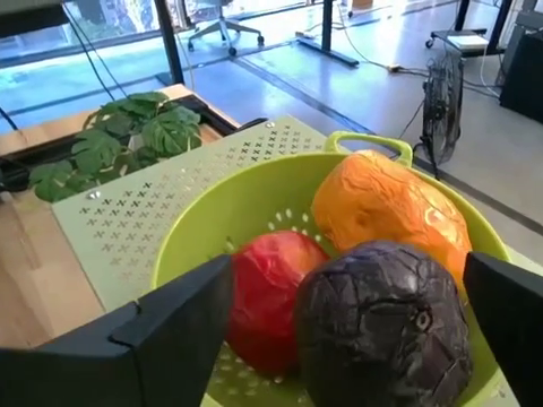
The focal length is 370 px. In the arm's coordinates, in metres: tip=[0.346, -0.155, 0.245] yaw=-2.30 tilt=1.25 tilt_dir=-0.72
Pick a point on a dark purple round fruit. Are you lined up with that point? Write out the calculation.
Dark purple round fruit: pixel (382, 322)
Spot straight below the gripper: (356, 274)
Gap right in the image ≈ 0.007 m
Gap up in the image ≈ -0.015 m
Image right, in the arm's axes = (cos(yaw), sin(yaw)) = (cos(-2.30), sin(-2.30)) = (-0.666, -0.746)
Image up, in the arm's axes = (-sin(yaw), cos(yaw)) = (0.746, -0.666)
Move = gap right × image right + gap up × image up = 0.007 × (-0.666, -0.746) + (-0.015) × (0.746, -0.666) = (-0.016, 0.005) m
Goal = tip + move = (0.346, -0.155) + (-0.016, 0.005) = (0.330, -0.150) m
Distance to move = √((-0.016)² + 0.005²) = 0.017 m
Lined up (within 0.02 m)? 0.017 < 0.02, so yes
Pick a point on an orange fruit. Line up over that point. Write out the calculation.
Orange fruit: pixel (395, 209)
Spot straight below the gripper: (356, 274)
Gap right in the image ≈ 0.021 m
Gap up in the image ≈ 0.050 m
Image right, in the arm's axes = (cos(yaw), sin(yaw)) = (cos(-2.30), sin(-2.30)) = (-0.666, -0.746)
Image up, in the arm's axes = (-sin(yaw), cos(yaw)) = (0.746, -0.666)
Move = gap right × image right + gap up × image up = 0.021 × (-0.666, -0.746) + 0.050 × (0.746, -0.666) = (0.023, -0.049) m
Goal = tip + move = (0.346, -0.155) + (0.023, -0.049) = (0.369, -0.204) m
Distance to move = √(0.023² + (-0.049)²) = 0.054 m
Lined up to begin with (within 0.02 m)? 0.054 ≥ 0.02, so no
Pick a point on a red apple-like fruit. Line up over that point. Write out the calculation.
Red apple-like fruit: pixel (264, 300)
Spot straight below the gripper: (356, 274)
Gap right in the image ≈ -0.035 m
Gap up in the image ≈ 0.016 m (measured parallel to the ground, though from here the point appears below the landing spot)
Image right, in the arm's axes = (cos(yaw), sin(yaw)) = (cos(-2.30), sin(-2.30)) = (-0.666, -0.746)
Image up, in the arm's axes = (-sin(yaw), cos(yaw)) = (0.746, -0.666)
Move = gap right × image right + gap up × image up = -0.035 × (-0.666, -0.746) + 0.016 × (0.746, -0.666) = (0.035, 0.015) m
Goal = tip + move = (0.346, -0.155) + (0.035, 0.015) = (0.381, -0.140) m
Distance to move = √(0.035² + 0.015²) = 0.038 m
Lined up to begin with (within 0.02 m)? 0.038 ≥ 0.02, so no
